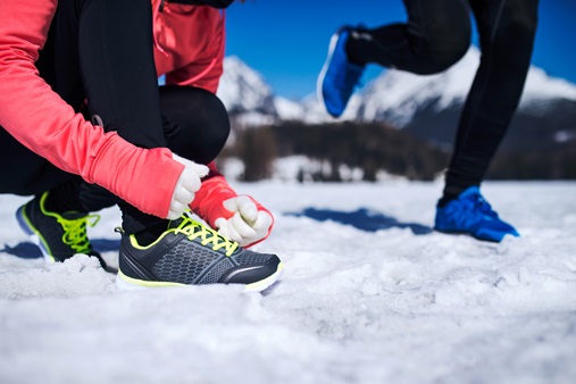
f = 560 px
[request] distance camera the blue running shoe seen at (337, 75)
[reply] 169.1 cm
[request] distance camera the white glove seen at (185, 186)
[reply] 77.1 cm
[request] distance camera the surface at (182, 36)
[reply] 104.9 cm
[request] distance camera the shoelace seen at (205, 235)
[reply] 88.3 cm
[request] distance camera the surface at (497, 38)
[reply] 135.8 cm
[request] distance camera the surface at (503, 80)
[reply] 137.5 cm
